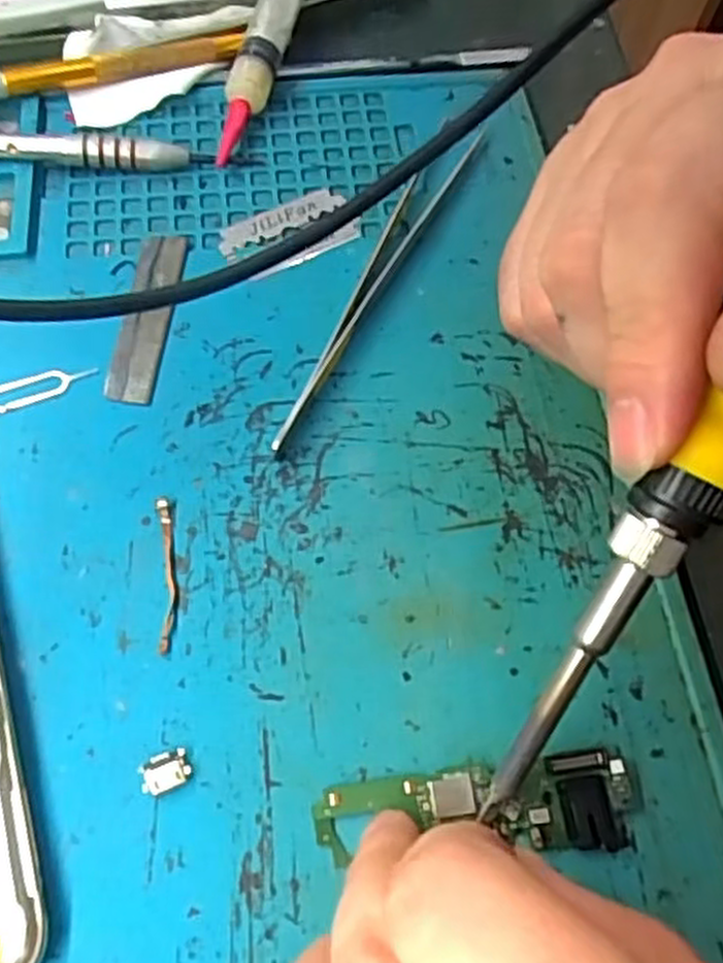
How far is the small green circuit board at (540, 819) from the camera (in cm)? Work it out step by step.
Edge pixels: (313, 817), (640, 798)
Physical size ≈ 7.0 cm
Apparent size = √((640 - 313)² + (817 - 798)²) = 328 px
Focal length ≈ 820 px
Distance = focal length × physical size / apparent size = 820 × 7.0 / 328 = 17.5 cm
